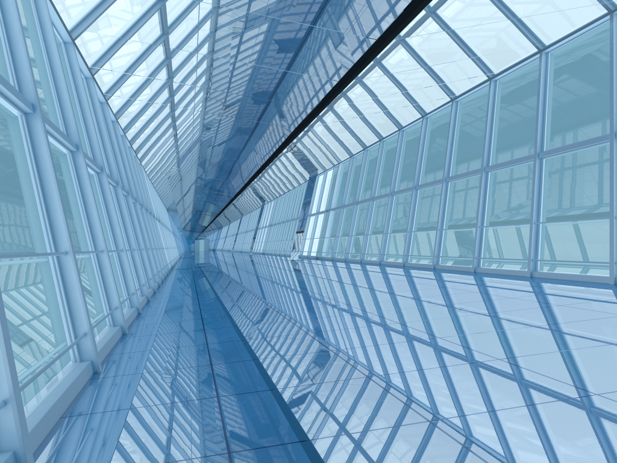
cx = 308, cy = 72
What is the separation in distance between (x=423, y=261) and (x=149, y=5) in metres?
30.6

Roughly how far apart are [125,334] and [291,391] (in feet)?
11.4

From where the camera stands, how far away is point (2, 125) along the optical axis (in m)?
25.2

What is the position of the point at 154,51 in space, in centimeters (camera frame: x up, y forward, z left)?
(36, 889, 268)

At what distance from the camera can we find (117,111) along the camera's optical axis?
13.4m

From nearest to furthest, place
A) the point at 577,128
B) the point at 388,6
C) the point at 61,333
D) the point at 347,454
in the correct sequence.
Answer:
the point at 347,454 < the point at 388,6 < the point at 61,333 < the point at 577,128

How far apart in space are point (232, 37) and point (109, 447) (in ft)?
19.1

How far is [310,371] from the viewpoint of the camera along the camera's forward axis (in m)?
3.74

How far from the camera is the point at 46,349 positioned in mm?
16806

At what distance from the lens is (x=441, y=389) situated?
10.2 ft

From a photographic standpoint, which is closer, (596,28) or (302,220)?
(302,220)

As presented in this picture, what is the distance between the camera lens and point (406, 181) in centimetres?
3617

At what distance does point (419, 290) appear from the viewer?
8.37 m

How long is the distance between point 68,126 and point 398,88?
22.0 ft

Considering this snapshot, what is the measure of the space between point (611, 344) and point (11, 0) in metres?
6.00

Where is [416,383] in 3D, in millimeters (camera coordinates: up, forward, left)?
(-1983, 3252, -689)

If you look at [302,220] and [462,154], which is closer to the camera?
[302,220]

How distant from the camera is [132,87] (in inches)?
439

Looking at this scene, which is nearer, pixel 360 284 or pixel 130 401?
pixel 130 401

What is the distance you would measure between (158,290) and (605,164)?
1716 inches

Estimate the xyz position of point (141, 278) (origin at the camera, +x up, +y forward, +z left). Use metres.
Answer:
(-3.95, 9.77, 3.19)

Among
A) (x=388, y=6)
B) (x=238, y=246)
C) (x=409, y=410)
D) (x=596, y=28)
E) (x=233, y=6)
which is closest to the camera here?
(x=409, y=410)

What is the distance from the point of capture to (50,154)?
456 cm
